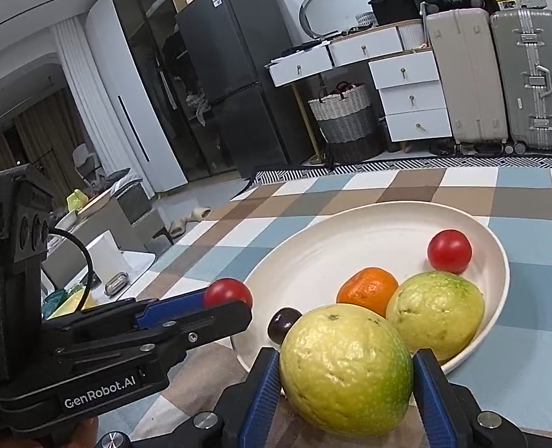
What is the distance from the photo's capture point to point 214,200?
2.44 metres

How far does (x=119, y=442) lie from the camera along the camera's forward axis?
6.5 cm

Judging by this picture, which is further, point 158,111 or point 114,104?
point 114,104

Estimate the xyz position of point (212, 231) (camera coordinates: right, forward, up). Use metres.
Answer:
(-0.095, 0.490, -0.009)

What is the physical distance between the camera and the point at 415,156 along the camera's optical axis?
5.402 ft

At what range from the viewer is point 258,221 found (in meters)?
0.44

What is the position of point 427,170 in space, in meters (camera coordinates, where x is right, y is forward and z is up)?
(0.186, 0.379, 0.073)

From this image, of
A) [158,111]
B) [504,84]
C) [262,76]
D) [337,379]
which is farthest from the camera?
[158,111]

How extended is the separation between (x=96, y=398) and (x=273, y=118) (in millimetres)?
2086

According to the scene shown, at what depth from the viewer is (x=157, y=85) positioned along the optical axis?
2.58m

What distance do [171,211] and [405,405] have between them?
2.88 m

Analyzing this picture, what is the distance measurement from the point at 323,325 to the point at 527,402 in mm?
116

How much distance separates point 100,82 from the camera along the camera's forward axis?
2975mm

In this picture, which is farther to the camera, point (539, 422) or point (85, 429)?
point (85, 429)

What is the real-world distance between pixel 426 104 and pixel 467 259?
155.2 centimetres

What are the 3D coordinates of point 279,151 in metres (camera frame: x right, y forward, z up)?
(0.009, 2.176, 0.488)

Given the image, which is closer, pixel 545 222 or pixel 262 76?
pixel 545 222

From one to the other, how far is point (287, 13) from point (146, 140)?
6.044 feet

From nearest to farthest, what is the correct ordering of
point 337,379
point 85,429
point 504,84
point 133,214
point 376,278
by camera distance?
1. point 337,379
2. point 85,429
3. point 376,278
4. point 504,84
5. point 133,214

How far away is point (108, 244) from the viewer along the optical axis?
746mm

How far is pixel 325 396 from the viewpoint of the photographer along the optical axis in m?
0.09

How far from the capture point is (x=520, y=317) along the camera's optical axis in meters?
0.15

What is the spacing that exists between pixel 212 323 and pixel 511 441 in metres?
0.14
